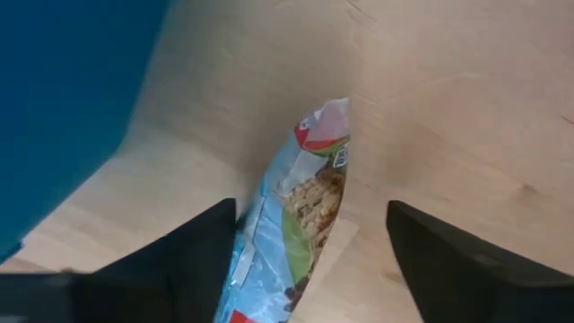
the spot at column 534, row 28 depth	9.6 centimetres
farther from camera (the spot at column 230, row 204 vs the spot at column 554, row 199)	the spot at column 554, row 199
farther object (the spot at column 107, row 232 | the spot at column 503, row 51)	the spot at column 107, row 232
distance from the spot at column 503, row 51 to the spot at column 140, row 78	12.9 centimetres
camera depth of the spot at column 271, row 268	9.7 centimetres
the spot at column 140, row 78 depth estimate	10.7 centimetres
